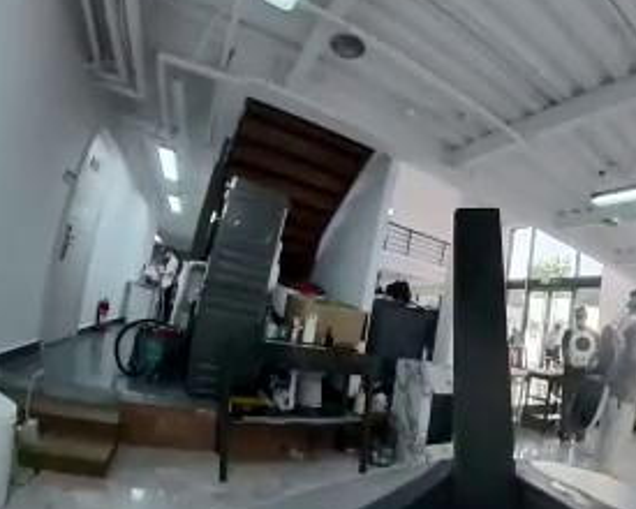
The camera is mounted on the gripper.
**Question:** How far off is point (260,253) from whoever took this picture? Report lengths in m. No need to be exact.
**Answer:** Approximately 2.87 meters.

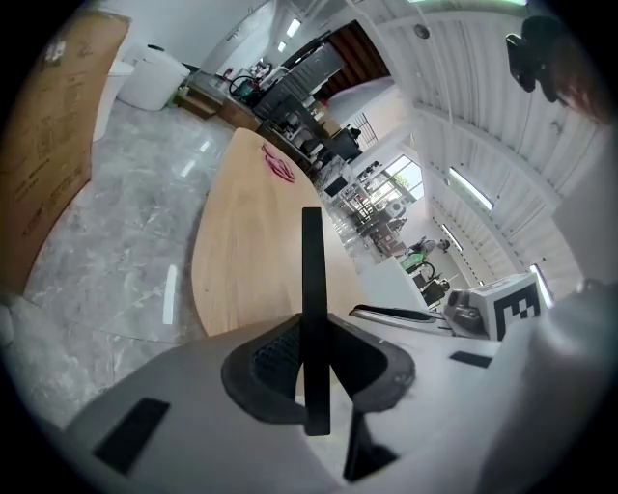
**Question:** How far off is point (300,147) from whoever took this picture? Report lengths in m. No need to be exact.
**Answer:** Approximately 2.60 meters.

